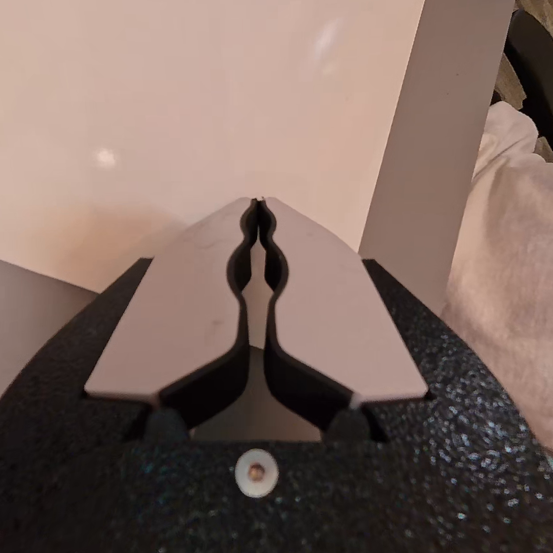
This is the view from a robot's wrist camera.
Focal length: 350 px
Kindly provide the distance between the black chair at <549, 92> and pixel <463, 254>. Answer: About 12.8 inches.
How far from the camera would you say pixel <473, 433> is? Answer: About 2.5 inches.
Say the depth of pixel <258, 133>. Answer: About 5.8 inches.
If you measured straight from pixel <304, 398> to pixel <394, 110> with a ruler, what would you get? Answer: About 7.3 inches.
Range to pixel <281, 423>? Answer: About 6.4 inches.
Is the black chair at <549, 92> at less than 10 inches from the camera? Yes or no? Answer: No.
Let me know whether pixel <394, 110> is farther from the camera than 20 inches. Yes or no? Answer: No.
